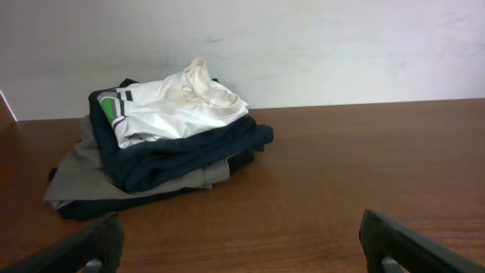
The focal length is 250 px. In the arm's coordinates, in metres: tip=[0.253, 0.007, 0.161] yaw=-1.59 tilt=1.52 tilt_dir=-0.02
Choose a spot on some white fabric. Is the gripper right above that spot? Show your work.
White fabric: at (183, 105)
Where the gripper would land: below the image
Gap right in the image ≈ -0.103 m
Gap up in the image ≈ 0.323 m
Image right, in the arm's axes = (cos(yaw), sin(yaw)) = (cos(-1.59), sin(-1.59)) = (-0.019, -1.000)
Image up, in the arm's axes = (-sin(yaw), cos(yaw)) = (1.000, -0.019)
Move = gap right * image right + gap up * image up = -0.103 * (-0.019, -1.000) + 0.323 * (1.000, -0.019) = (0.325, 0.097) m
Goal = tip + move = (0.253, 0.007) + (0.325, 0.097) = (0.578, 0.104) m
Length of the move = sqrt(0.325^2 + 0.097^2) = 0.339 m
Lined up (within 0.02 m)? 0.339 >= 0.02, so no
